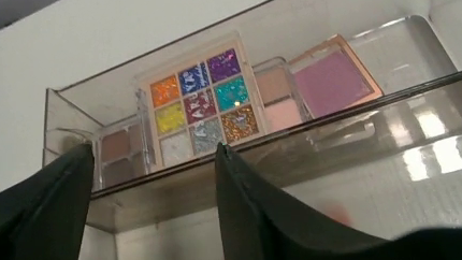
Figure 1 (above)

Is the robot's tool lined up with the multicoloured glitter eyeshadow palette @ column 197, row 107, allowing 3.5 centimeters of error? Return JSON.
{"estimate": false}

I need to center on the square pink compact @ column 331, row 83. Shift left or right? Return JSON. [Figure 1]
{"estimate": "right"}

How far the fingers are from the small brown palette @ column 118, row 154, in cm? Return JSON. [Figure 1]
{"estimate_cm": 11.7}

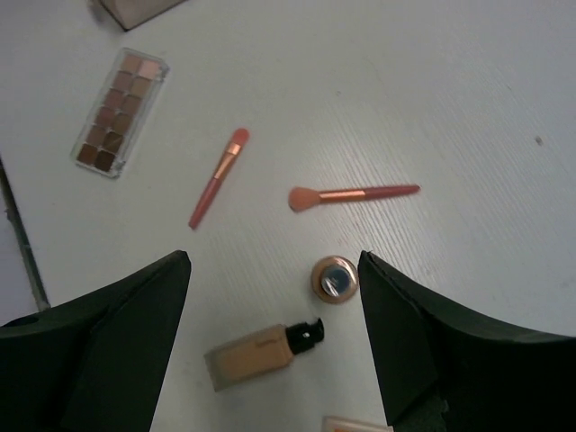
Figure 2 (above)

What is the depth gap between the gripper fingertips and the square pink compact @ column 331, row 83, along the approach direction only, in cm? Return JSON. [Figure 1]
{"estimate_cm": 7.2}

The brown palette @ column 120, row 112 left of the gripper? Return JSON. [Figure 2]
{"estimate": true}

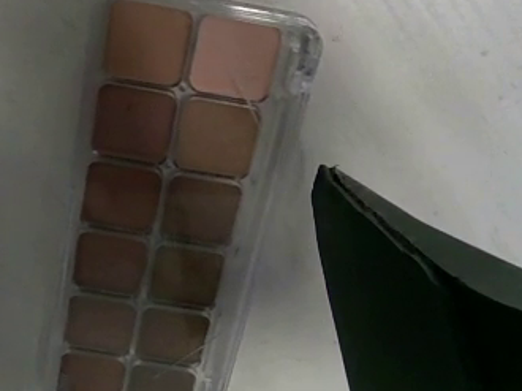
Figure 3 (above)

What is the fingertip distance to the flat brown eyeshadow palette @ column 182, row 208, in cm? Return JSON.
{"estimate_cm": 1.8}

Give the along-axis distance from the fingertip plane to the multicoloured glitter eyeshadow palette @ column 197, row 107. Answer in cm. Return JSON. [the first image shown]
{"estimate_cm": 6.7}

